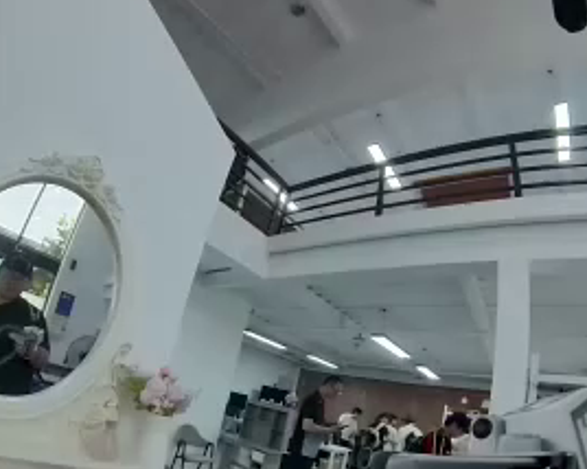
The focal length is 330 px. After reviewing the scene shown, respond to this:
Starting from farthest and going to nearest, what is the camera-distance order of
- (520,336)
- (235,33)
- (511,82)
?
(235,33), (511,82), (520,336)

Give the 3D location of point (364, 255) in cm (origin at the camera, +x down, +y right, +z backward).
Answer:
(18.5, 67.4, -311.5)

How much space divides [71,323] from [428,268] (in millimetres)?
2618

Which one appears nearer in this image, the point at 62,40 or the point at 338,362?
the point at 62,40

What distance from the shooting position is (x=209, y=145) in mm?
1312

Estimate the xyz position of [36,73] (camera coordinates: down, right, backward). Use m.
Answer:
(-0.492, -0.704, -0.788)

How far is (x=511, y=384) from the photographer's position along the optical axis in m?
1.752

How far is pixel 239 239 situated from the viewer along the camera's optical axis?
152.63 inches

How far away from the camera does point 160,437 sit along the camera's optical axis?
771mm

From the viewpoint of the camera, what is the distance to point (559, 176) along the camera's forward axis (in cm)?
284.4

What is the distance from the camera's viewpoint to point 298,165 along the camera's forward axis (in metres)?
4.939

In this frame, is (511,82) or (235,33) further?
(235,33)

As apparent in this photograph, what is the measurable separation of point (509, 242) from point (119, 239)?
256.7cm

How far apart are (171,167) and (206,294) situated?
377.0 centimetres

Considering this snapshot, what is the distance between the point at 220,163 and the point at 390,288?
2889 millimetres

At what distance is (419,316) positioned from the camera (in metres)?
4.172

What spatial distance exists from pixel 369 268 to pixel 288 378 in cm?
276.8

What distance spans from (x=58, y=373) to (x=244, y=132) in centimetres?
427.3

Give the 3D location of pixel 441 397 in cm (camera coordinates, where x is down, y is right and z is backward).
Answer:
(267.5, 256.9, -487.4)

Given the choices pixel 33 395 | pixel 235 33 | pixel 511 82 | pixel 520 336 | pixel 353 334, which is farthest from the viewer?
pixel 353 334

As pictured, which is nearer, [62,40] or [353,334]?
[62,40]

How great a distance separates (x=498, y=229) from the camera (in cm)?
242.9

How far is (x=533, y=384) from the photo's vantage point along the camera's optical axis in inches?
67.77
